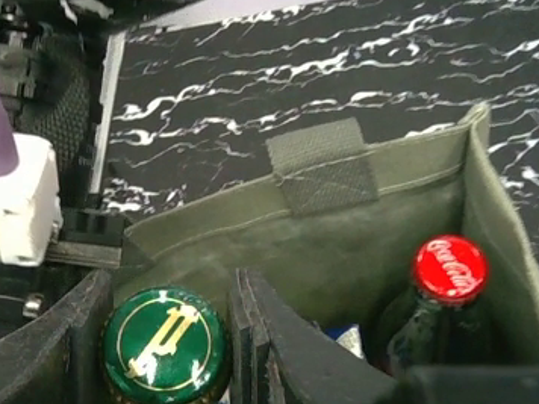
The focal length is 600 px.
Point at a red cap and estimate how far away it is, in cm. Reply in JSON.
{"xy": [450, 270], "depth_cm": 22.3}
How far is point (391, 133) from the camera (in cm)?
58.7
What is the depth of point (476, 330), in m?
0.282
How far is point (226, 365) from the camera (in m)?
0.120
